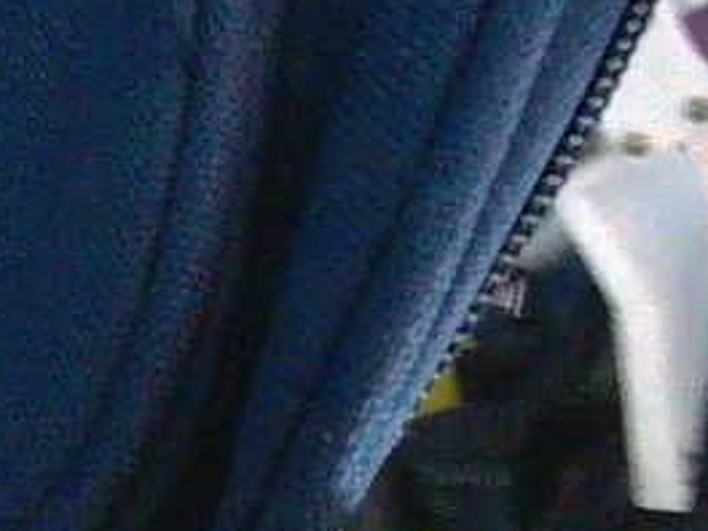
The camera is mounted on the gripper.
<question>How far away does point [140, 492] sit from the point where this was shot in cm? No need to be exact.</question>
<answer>8</answer>
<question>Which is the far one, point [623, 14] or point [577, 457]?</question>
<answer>point [577, 457]</answer>
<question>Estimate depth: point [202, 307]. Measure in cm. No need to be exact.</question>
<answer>8</answer>
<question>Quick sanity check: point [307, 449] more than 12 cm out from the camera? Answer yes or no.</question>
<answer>no</answer>
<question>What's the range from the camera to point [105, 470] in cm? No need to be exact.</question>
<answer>8</answer>
